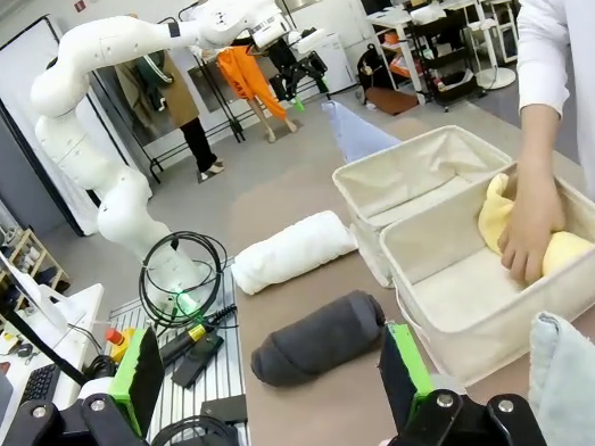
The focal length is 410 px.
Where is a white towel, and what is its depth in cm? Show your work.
Location: (315, 240)
Edge pixels: (234, 278), (344, 227)
Size in pixels = √((344 - 234)² + (278 - 227)²) = 121 px
Physical size ≈ 23.2 cm
Depth = focal length × physical size / size in pixels = 410 × 23.2 / 121 = 78.6 cm
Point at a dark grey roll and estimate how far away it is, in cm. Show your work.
Location: (344, 329)
Edge pixels: (255, 374), (382, 310)
Size in pixels = √((382 - 255)² + (374 - 310)²) = 142 px
Physical size ≈ 21.2 cm
Depth = focal length × physical size / size in pixels = 410 × 21.2 / 142 = 61.2 cm
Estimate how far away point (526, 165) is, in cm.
50.0
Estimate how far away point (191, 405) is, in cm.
82.5
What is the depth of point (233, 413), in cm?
75.6
